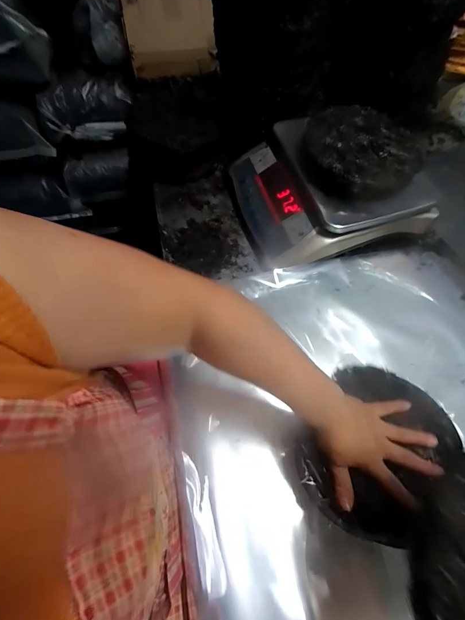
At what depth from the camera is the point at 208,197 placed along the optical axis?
0.68 m

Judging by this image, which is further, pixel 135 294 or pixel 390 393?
pixel 390 393

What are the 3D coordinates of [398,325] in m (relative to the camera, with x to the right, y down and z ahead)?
(0.274, 0.026, 0.519)

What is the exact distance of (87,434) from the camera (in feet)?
0.70

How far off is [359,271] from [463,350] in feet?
0.66

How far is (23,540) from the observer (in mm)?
176

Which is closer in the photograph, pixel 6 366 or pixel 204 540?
pixel 6 366

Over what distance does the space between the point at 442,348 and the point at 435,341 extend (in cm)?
1.5

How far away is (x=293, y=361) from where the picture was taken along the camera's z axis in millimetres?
321

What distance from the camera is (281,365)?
318 mm

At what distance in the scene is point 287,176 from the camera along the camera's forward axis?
58.8 cm

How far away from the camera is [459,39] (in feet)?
2.87

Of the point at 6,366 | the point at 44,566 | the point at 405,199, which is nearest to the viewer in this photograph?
the point at 6,366

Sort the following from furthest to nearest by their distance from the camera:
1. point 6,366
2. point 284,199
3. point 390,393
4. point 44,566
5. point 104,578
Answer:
1. point 284,199
2. point 390,393
3. point 104,578
4. point 44,566
5. point 6,366

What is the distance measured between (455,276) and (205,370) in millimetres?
477

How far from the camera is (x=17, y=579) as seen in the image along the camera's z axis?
0.17 metres

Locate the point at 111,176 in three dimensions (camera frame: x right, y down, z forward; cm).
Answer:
(-40.6, -44.9, 106.9)

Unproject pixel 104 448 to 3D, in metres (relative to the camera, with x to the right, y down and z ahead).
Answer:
(-0.091, 0.098, 0.227)

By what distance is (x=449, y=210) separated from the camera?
2.202ft

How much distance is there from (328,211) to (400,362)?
275mm

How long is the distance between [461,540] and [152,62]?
3.706 ft

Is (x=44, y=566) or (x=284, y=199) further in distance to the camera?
(x=284, y=199)

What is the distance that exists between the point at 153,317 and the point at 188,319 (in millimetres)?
30
